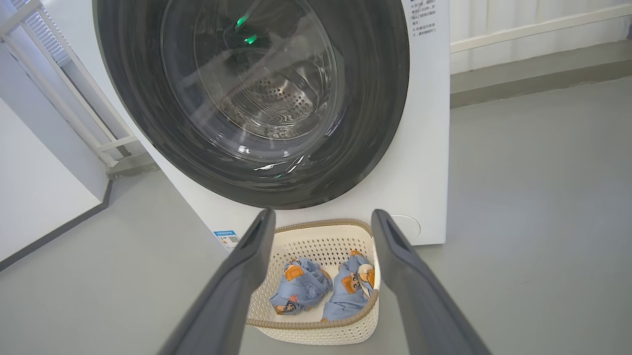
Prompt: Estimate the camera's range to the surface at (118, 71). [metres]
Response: 0.368 metres.

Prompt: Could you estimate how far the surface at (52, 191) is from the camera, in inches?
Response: 46.5 inches.

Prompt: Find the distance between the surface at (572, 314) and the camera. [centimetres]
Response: 36.6 centimetres.

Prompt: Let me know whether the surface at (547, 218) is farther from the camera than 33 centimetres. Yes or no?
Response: Yes.

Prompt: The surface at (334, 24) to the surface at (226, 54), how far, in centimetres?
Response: 19.2 centimetres.

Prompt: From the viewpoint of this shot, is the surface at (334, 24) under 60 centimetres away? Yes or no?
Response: Yes.

